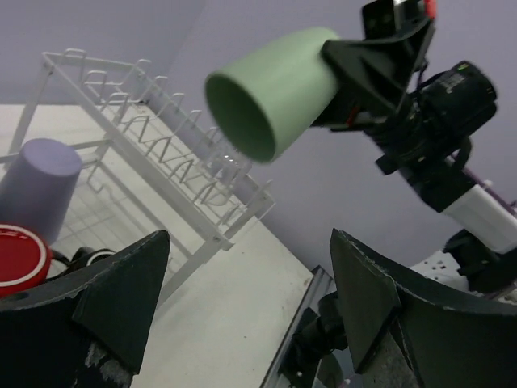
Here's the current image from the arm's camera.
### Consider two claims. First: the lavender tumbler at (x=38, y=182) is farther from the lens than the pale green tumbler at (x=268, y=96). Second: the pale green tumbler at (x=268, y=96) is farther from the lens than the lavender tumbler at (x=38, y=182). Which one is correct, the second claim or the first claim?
the first claim

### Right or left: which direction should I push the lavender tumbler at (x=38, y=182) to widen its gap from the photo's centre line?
left

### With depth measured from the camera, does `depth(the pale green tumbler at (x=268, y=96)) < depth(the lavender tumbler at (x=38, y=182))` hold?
yes

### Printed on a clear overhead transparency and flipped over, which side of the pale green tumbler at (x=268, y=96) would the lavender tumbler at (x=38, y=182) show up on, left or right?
right

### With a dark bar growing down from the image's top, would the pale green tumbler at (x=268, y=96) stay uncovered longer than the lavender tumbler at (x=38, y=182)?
no

